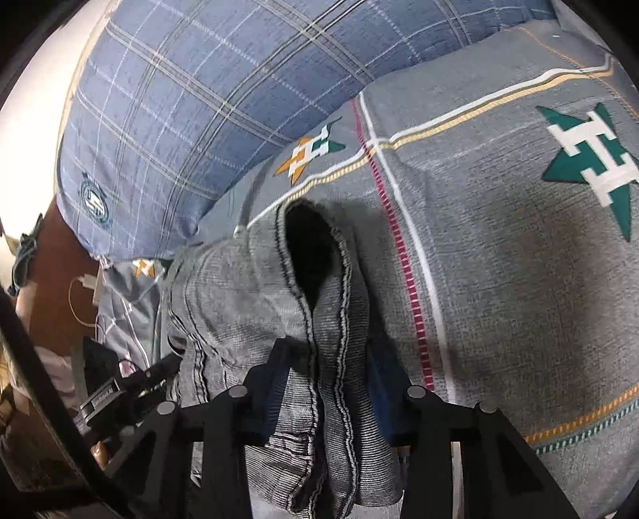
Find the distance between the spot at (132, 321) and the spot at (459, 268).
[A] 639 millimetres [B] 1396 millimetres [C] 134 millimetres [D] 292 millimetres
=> A
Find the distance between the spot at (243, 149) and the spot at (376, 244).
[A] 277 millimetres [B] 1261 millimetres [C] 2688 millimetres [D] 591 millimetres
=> A
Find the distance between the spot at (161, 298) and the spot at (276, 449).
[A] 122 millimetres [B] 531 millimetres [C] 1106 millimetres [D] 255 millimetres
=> B
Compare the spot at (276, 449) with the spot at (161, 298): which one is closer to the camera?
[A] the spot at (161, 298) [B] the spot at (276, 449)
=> B
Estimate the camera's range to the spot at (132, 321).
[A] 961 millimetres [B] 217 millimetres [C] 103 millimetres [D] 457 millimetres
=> D
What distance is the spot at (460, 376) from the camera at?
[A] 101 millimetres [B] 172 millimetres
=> A
